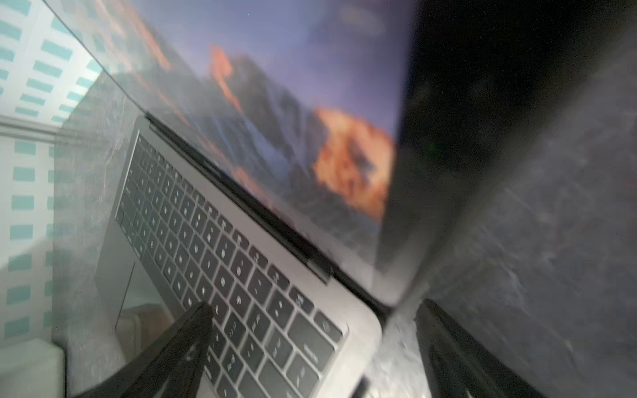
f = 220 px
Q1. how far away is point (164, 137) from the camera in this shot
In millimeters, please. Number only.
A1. 228

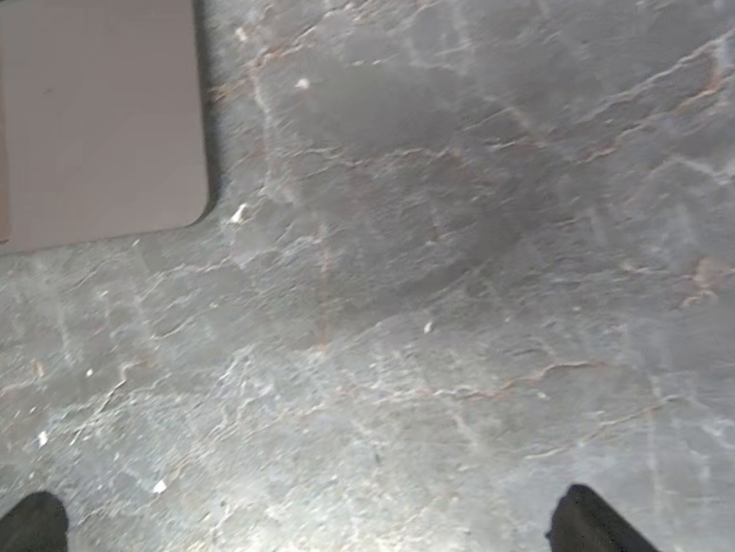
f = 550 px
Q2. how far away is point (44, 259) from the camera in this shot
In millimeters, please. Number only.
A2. 207

